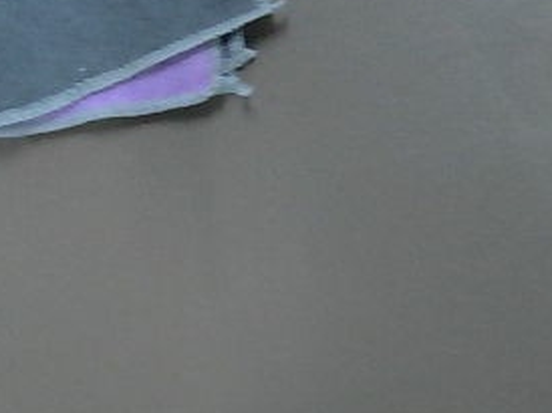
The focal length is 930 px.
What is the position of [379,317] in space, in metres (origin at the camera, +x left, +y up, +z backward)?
(-0.039, -0.042, -0.348)

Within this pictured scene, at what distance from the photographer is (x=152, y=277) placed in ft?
1.24

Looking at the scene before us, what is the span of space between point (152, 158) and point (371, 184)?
0.09 meters

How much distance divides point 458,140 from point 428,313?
66 millimetres

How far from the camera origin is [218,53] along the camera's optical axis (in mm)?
377

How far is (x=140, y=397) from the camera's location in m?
0.37

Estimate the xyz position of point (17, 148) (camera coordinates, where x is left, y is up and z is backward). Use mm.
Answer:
(111, 25, -403)

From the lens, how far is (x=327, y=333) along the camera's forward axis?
1.157 feet

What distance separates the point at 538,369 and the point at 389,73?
4.89 inches

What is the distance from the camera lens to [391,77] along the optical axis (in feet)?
1.18

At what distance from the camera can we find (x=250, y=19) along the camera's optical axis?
0.37m

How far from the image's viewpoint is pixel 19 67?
0.40 meters

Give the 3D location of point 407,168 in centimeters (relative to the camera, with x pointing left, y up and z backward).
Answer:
(-5.0, 1.4, -35.4)

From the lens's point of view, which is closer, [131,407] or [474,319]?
[474,319]

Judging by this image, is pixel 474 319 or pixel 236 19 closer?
pixel 474 319

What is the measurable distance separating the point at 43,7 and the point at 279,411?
19.7 centimetres

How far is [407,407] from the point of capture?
340mm

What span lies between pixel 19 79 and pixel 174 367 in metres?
0.14

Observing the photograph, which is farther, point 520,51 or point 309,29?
point 309,29

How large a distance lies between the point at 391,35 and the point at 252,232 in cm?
9.3

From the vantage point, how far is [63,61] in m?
0.39
